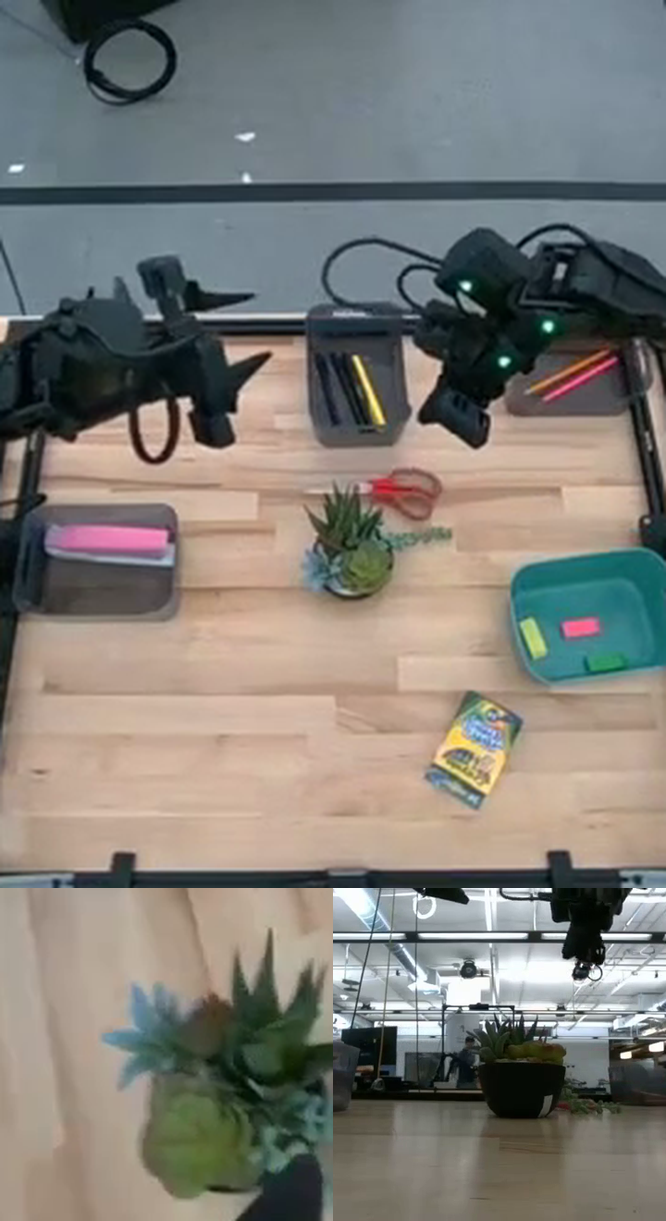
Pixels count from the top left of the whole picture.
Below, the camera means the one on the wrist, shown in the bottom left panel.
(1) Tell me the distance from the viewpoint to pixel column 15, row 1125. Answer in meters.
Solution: 0.488 meters
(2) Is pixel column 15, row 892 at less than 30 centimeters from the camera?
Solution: no
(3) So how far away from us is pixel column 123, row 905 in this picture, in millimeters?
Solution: 472 millimeters
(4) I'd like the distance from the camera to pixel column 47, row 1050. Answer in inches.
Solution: 19.1 inches
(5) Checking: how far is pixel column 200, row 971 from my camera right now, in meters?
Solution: 0.425 meters
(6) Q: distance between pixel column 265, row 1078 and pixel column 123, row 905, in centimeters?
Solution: 23.8 centimeters
